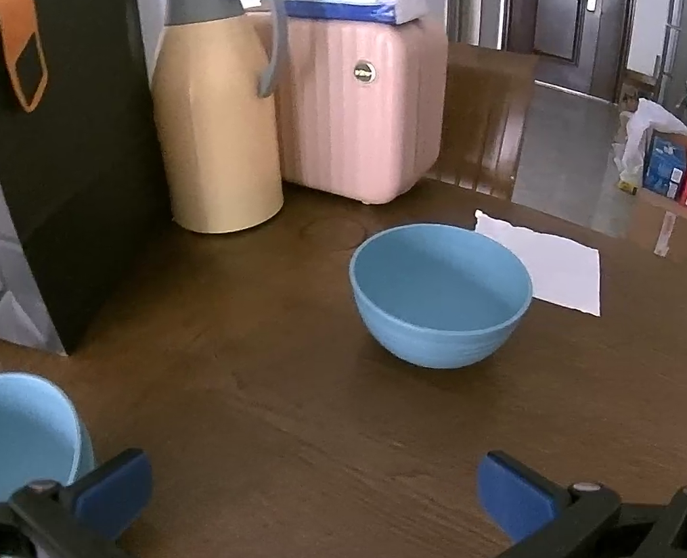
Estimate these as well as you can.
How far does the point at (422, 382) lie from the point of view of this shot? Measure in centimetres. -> 40.5 cm
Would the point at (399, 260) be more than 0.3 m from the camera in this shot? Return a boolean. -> true
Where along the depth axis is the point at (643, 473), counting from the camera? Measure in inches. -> 12.7 in
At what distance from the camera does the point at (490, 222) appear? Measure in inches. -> 23.7 in
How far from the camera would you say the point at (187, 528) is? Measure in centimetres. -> 29.6 cm
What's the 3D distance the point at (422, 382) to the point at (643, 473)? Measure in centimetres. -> 20.2 cm
